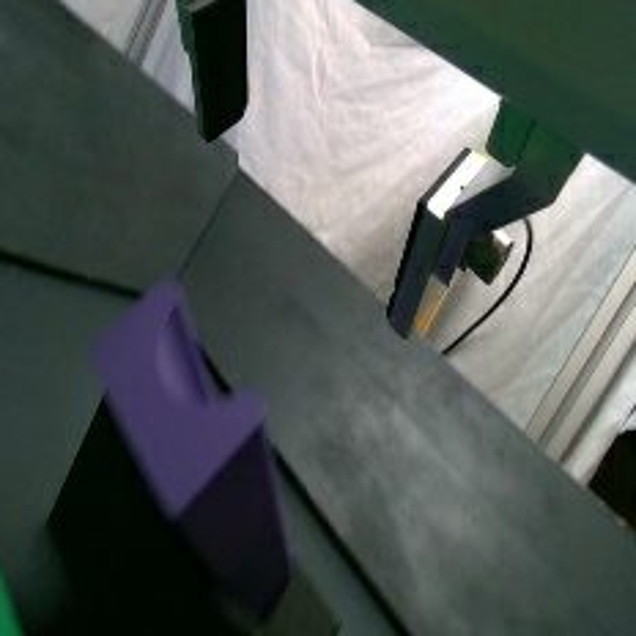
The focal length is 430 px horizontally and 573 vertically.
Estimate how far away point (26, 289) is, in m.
0.35
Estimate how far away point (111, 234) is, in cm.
44.6
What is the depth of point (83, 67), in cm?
43.7
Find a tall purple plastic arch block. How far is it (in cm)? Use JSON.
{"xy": [206, 459], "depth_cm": 12.5}
